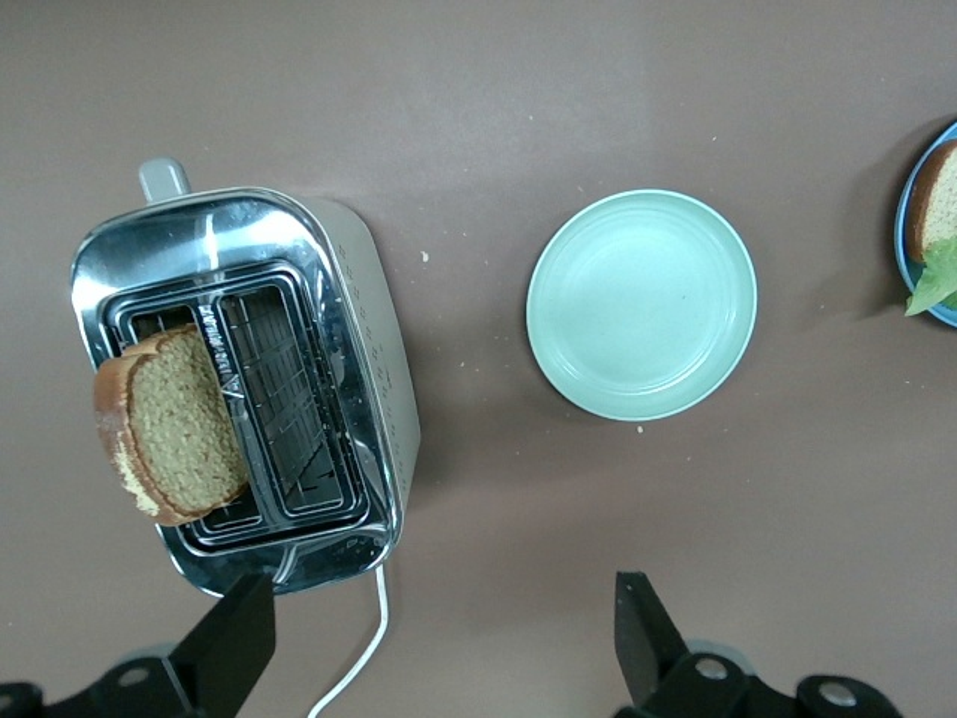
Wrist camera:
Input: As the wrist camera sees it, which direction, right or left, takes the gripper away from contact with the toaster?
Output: right
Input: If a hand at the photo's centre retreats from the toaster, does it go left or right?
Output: right
